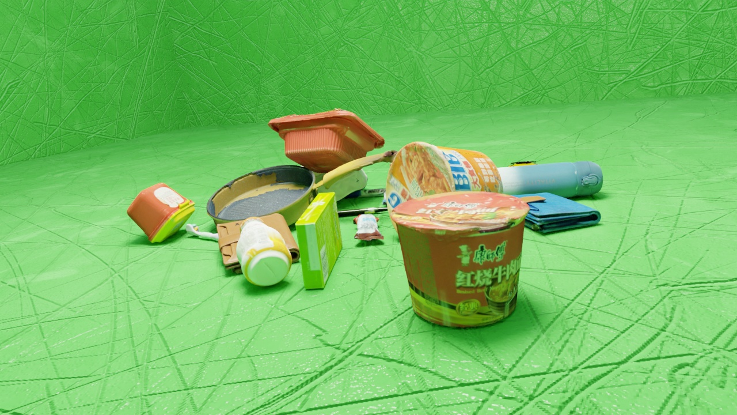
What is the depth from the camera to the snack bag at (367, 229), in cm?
82.2
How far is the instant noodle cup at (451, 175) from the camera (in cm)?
75.9
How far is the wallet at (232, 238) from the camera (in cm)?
77.7
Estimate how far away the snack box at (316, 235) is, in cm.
70.2
